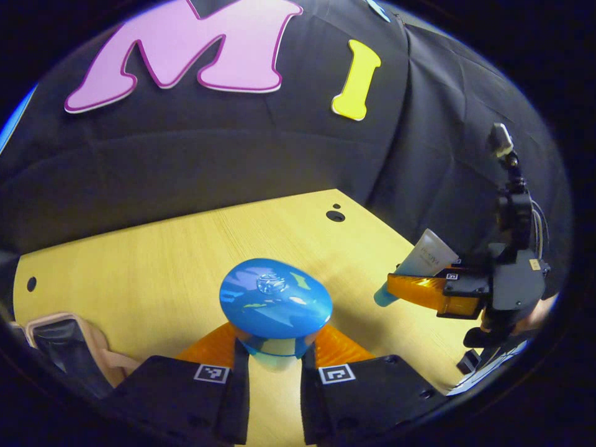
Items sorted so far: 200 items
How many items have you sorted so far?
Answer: 200 items.
Which is at a greater distance from the camera, point (293, 317) or point (239, 155)?
Answer: point (239, 155)
Order point (251, 320) and the light yellow wood-grain table @ (177, 261) by distance to the camera: which is closest?
Answer: point (251, 320)
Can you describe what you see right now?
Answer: I see my gripper holding a shiny blue object over a wooden table, with another gripper holding a tube on the right and black fabric with big colourful letters behind.
Check if the blue-capped bottle @ (275, 304) is closer to camera than point (188, 280). True or false?
Answer: true
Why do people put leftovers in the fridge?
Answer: The cold slows the growth of bacteria, so the food stays safe to eat for longer.
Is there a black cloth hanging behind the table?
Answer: Yes, there is.
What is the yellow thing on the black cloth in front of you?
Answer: A letter I.
how far is it point (188, 280) to the blue-capped bottle @ (275, 304)
Answer in mm. Just the number.
Answer: 306
